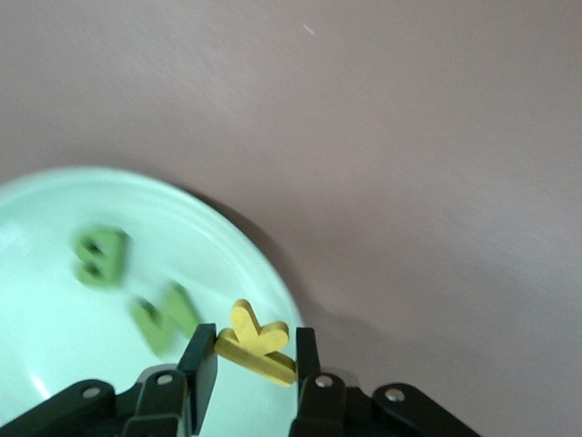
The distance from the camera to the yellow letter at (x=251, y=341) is 0.150 m.
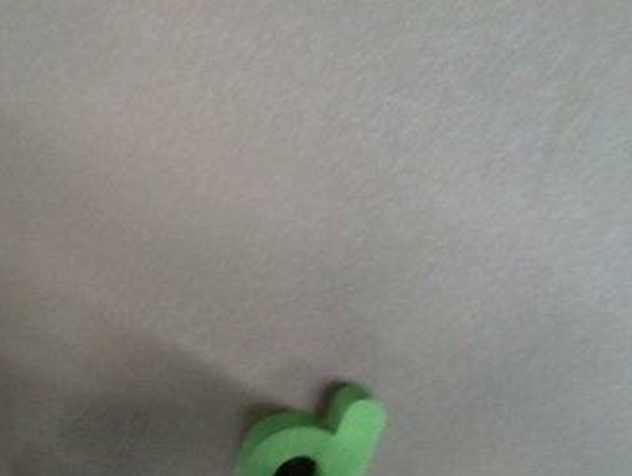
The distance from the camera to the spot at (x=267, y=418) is 0.154 m.
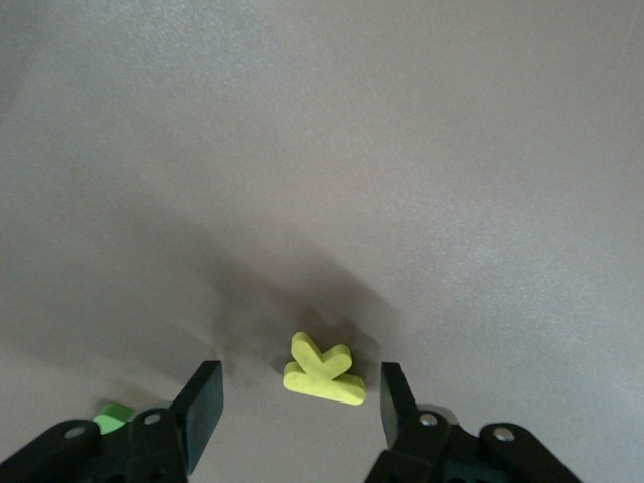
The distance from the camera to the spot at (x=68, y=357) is 0.155 m.
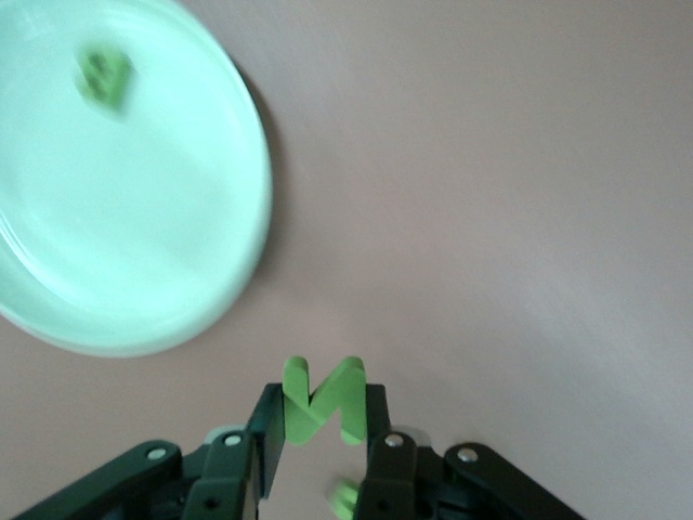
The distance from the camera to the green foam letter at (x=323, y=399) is 0.153 m.
